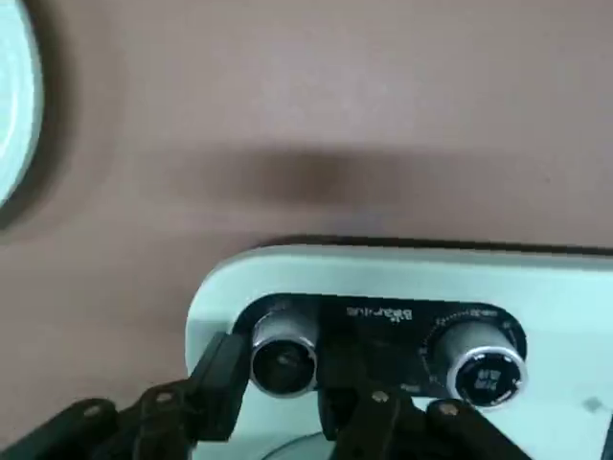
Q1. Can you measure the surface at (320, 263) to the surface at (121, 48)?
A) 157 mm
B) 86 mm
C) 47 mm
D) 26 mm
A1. A

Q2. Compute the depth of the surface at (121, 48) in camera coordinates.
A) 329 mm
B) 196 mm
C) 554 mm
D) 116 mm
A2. B

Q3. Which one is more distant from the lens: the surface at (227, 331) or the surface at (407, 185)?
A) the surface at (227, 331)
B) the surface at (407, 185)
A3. B

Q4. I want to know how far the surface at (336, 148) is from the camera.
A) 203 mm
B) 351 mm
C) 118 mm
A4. A

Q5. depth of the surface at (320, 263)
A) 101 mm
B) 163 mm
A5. B

